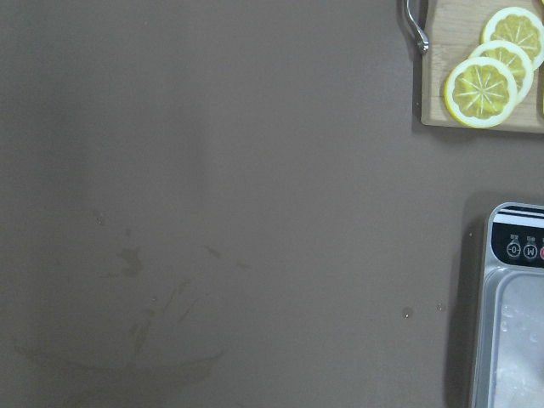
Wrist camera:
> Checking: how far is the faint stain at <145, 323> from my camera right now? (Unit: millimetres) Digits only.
317
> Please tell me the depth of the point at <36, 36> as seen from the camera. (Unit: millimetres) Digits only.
318
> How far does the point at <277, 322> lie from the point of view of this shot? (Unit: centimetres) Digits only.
32.5
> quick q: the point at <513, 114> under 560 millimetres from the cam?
Yes.
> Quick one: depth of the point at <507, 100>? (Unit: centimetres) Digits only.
32.0
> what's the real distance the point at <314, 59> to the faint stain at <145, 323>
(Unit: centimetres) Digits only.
25.8
